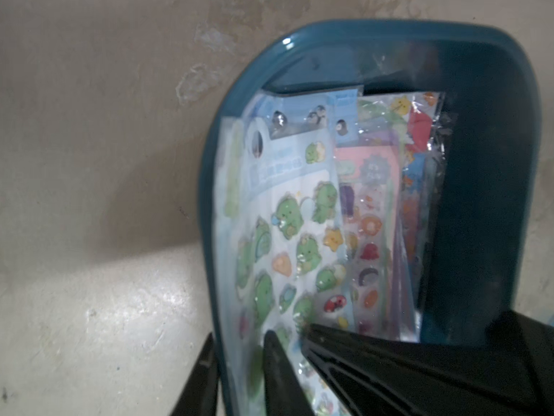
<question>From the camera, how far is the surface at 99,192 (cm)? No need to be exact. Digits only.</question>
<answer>10</answer>
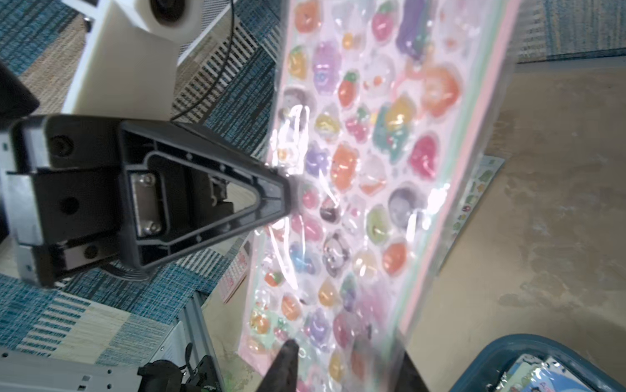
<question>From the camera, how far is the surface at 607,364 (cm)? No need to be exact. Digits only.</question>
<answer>22</answer>
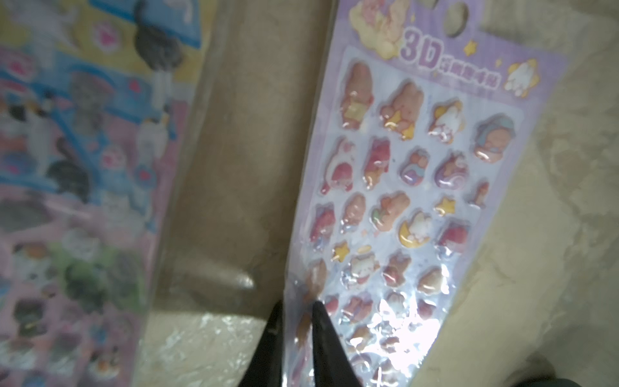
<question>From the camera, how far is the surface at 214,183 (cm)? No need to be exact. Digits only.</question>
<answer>7</answer>
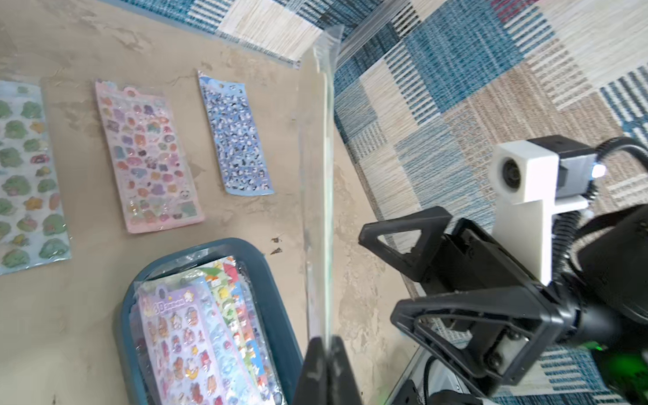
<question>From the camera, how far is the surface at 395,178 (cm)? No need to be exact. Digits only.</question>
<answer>79</answer>
